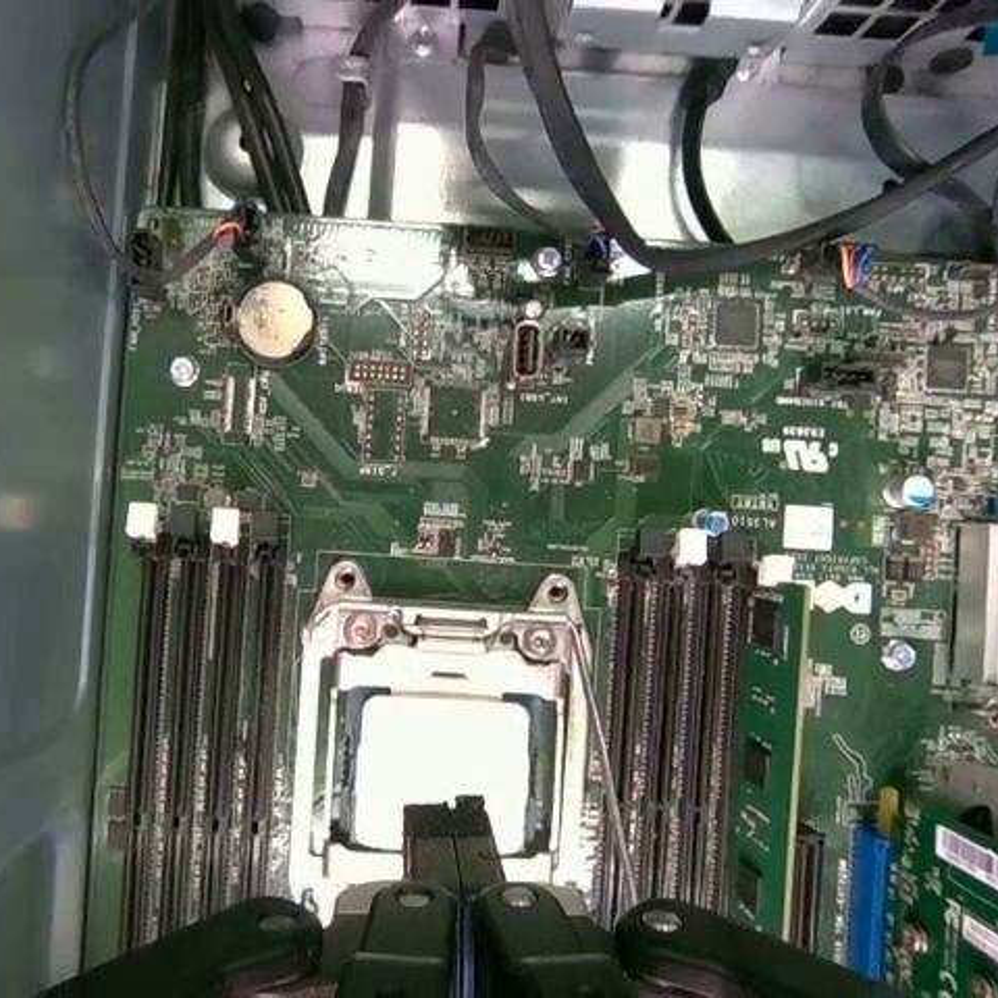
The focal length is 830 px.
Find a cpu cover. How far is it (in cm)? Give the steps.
Position in the image: (439, 649)
Edge pixels: (296, 738), (607, 749)
Apparent size = √((607 - 296)² + (749 - 738)²) = 311 px
Real size ≈ 8.1 cm
Depth = focal length · real size / apparent size = 830 · 8.1 / 311 = 21.6 cm
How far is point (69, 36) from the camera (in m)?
0.18
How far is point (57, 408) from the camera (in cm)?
18.6
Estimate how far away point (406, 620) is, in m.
0.21
